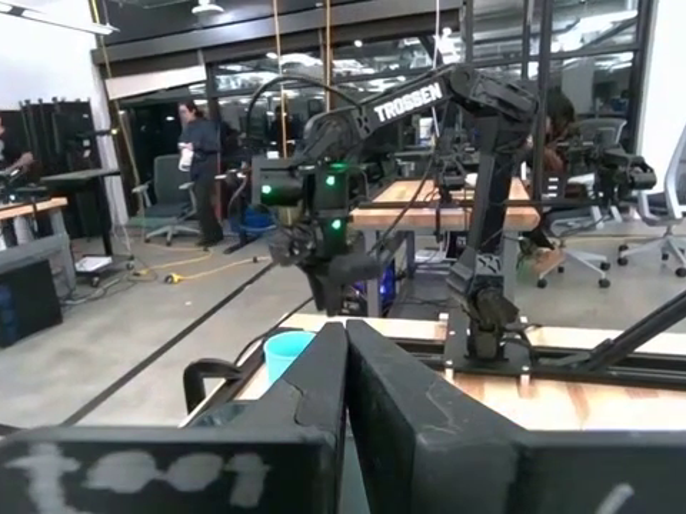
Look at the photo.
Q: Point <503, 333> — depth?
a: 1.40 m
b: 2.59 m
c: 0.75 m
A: c
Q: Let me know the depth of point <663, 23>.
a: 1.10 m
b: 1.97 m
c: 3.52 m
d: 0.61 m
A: c
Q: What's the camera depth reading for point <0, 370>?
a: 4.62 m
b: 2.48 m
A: b
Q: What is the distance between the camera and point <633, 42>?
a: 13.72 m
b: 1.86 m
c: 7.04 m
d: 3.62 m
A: d
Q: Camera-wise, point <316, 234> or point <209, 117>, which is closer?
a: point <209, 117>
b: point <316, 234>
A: b
